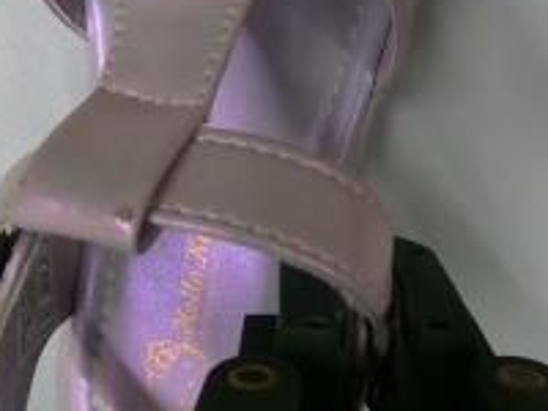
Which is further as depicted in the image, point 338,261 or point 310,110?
point 310,110

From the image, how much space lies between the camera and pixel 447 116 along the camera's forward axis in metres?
0.134

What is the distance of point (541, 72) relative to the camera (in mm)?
132

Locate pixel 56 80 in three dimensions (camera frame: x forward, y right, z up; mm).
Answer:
(133, -47, 27)

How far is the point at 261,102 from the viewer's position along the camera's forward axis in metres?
0.114

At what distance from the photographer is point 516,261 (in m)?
0.139

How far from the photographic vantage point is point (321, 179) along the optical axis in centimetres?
8.0

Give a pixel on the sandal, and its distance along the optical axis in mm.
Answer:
(242, 193), 75 mm

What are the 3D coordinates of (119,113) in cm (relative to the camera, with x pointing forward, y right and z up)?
(7.8, -2.0, 1.2)

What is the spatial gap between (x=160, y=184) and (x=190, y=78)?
16 mm

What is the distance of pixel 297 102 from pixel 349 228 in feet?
0.136

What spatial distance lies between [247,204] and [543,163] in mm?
90

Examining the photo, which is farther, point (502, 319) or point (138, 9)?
point (502, 319)

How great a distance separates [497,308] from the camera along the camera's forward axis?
14.1cm

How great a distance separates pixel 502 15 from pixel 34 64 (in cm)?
10.2

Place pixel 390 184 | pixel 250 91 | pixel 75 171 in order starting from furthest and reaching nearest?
pixel 390 184, pixel 250 91, pixel 75 171

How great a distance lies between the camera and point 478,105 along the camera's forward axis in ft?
0.438

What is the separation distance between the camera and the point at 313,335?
2.99 inches
